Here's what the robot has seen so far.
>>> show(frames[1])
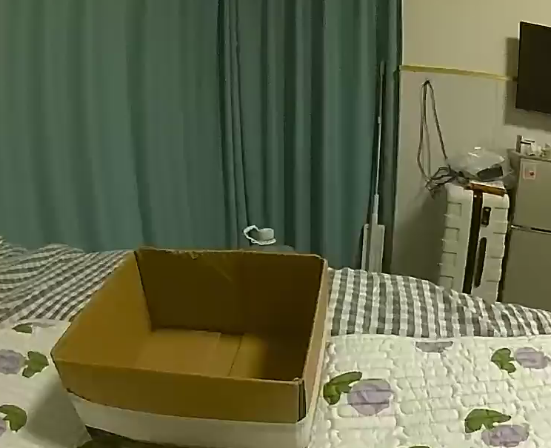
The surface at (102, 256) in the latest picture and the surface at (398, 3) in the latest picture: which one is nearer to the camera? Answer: That would be the surface at (102, 256) in the latest picture.
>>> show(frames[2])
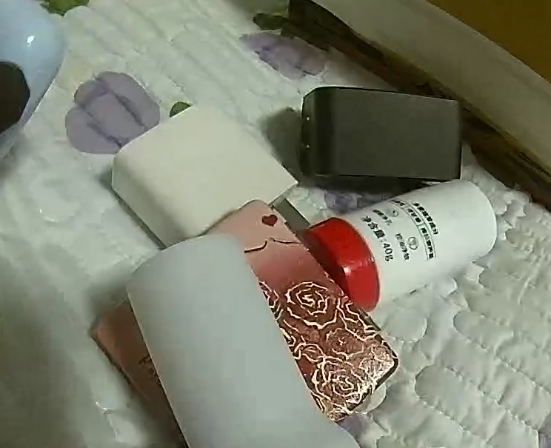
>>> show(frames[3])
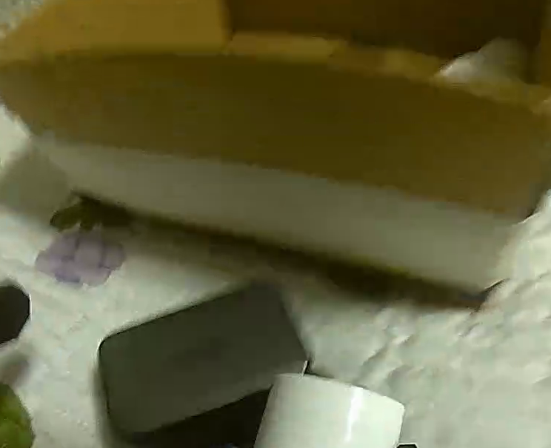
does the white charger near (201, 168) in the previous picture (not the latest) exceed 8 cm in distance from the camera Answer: yes
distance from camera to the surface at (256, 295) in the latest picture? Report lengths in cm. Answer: Estimated at 14.9 cm.
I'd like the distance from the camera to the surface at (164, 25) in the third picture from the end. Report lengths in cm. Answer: It's 184.1 cm away.
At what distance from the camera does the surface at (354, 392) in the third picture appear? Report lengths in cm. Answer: Depth: 9.9 cm.
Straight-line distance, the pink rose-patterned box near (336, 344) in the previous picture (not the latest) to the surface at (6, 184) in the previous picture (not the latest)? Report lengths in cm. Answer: Around 13.0 cm, point to point.
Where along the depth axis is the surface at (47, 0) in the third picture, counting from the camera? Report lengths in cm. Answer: The camera is 18.5 cm from the surface at (47, 0) in the third picture.
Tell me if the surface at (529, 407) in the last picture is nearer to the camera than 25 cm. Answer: yes
